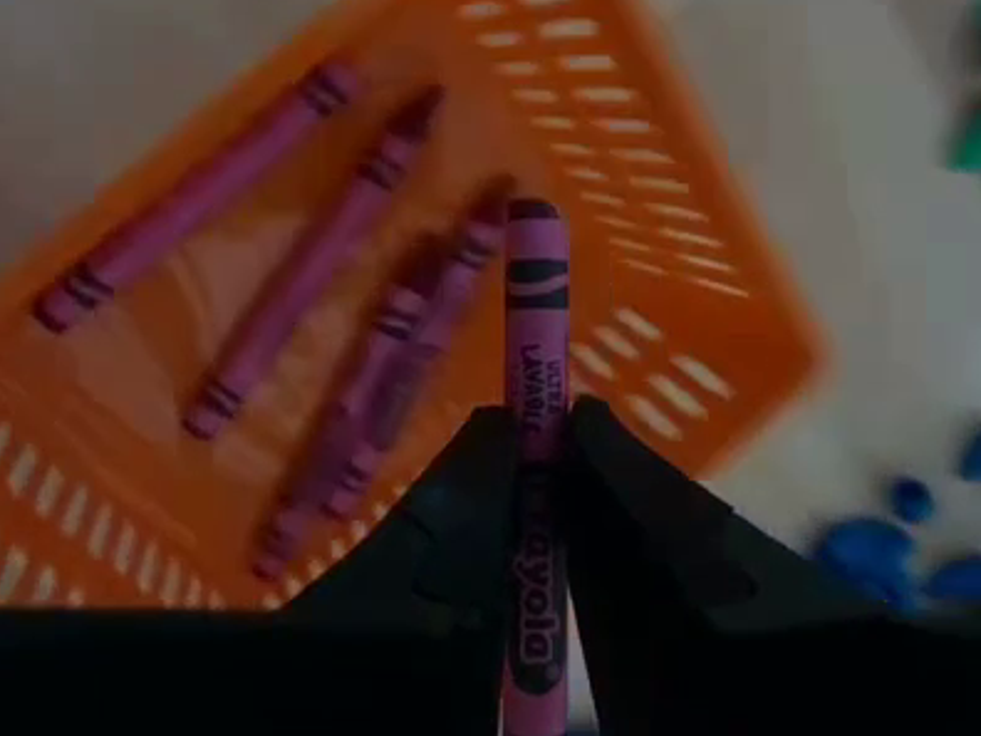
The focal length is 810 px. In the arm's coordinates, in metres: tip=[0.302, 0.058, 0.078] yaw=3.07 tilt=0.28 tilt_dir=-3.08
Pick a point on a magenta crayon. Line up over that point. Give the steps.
Magenta crayon: pixel (531, 343)
Where the gripper would land: (406, 262)
Offset right in the image ≈ -0.004 m
Offset up in the image ≈ 0.017 m (measured parallel to the ground, though from here the point appears below the landing spot)
Image right, in the arm's axes = (cos(yaw), sin(yaw)) = (cos(3.07), sin(3.07)) = (-0.997, 0.072)
Image up, in the arm's axes = (-sin(yaw), cos(yaw)) = (-0.072, -0.997)
Move = offset right · image right + offset up · image up = -0.004 · (-0.997, 0.072) + 0.017 · (-0.072, -0.997) = (0.003, -0.017) m
New position = tip + move = (0.302, 0.058) + (0.003, -0.017) = (0.305, 0.041) m
Length of the move = √(0.003² + (-0.017)²) = 0.017 m
Lined up to begin with (within 0.02 m)? 0.017 < 0.02, so yes
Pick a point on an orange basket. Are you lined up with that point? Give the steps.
Orange basket: pixel (650, 120)
Where the gripper would land: (406, 262)
Offset right in the image ≈ 0.035 m
Offset up in the image ≈ 0.037 m
Image right, in the arm's axes = (cos(yaw), sin(yaw)) = (cos(3.07), sin(3.07)) = (-0.997, 0.072)
Image up, in the arm's axes = (-sin(yaw), cos(yaw)) = (-0.072, -0.997)
Move = offset right · image right + offset up · image up = 0.035 · (-0.997, 0.072) + 0.037 · (-0.072, -0.997) = (-0.038, -0.034) m
New position = tip + move = (0.302, 0.058) + (-0.038, -0.034) = (0.264, 0.024) m
Length of the move = √((-0.038)² + (-0.034)²) = 0.051 m
Lined up (within 0.02 m)? 0.051 ≥ 0.02, so no
